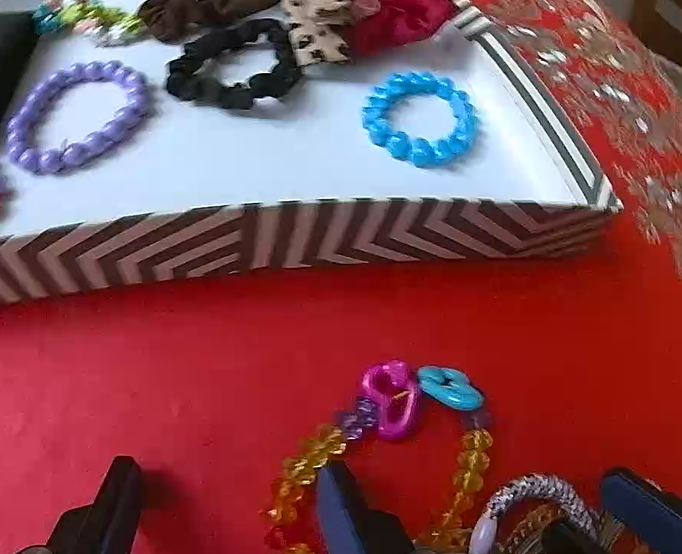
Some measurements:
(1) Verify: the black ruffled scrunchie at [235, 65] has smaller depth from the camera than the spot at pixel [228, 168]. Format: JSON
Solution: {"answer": false}
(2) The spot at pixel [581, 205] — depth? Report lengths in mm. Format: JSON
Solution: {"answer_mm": 156}
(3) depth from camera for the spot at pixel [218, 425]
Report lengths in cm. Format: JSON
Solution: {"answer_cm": 12.5}
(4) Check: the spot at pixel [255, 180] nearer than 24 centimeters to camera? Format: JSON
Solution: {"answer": true}
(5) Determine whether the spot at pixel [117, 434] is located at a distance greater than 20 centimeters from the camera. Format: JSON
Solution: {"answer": false}
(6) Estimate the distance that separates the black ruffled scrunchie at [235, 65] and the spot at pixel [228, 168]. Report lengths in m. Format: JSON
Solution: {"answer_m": 0.072}
